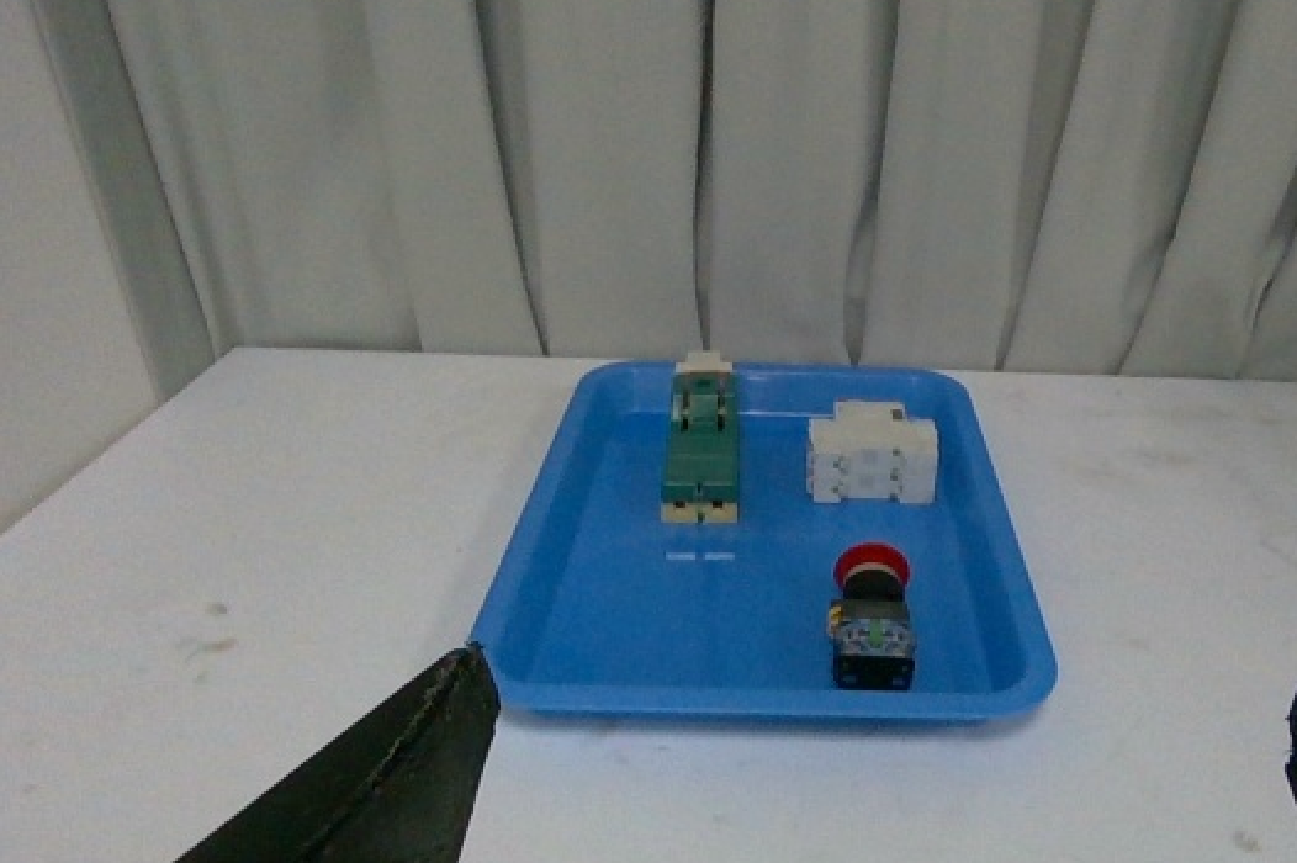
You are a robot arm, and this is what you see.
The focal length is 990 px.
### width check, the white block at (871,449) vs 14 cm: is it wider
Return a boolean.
false

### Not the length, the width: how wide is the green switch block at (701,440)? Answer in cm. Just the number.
4.1

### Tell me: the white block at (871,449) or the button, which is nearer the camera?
button

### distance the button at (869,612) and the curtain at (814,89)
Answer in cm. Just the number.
34.7

